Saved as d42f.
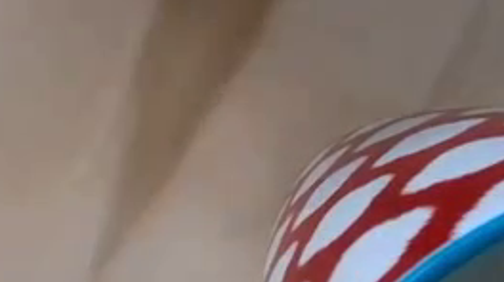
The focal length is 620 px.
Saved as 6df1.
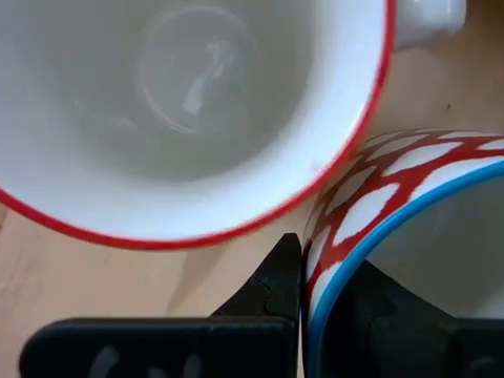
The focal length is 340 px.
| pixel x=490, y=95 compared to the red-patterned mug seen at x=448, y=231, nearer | red-patterned mug seen at x=448, y=231 |
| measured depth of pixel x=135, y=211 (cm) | 7.5 |
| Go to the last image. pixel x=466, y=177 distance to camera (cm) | 5.8 |
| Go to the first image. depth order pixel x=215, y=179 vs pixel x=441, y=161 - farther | pixel x=215, y=179 |
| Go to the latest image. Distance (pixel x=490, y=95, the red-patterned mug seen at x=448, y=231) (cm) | 9.6 |
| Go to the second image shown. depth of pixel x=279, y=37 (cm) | 15.5 |
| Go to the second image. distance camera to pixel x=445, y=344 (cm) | 3.5 |
